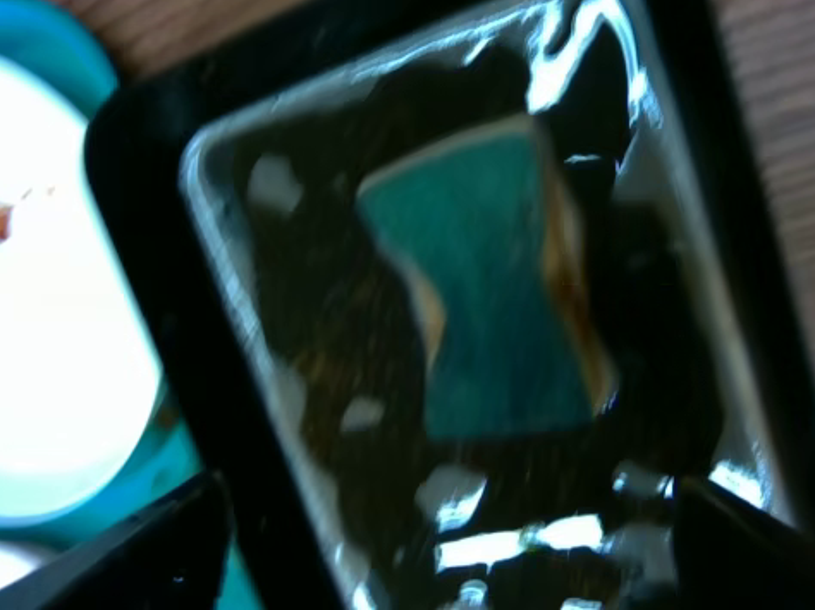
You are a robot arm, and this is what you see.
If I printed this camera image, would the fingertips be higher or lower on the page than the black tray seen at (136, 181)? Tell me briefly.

In the camera image, the fingertips appear lower than the black tray seen at (136, 181).

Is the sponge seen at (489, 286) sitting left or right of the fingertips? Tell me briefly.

The answer is right.

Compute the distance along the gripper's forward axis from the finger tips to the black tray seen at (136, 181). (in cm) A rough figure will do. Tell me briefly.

That'd be 12cm.

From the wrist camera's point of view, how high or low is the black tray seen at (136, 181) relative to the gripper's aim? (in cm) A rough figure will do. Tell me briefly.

Offset is 3cm up.

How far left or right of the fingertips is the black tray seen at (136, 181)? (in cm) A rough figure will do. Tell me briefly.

Roughly 11cm left for the black tray seen at (136, 181).

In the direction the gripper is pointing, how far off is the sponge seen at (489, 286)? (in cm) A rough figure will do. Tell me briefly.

I'd say 8cm.

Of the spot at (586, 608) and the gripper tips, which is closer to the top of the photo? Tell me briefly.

The gripper tips are closer to the top edge than the spot at (586, 608).

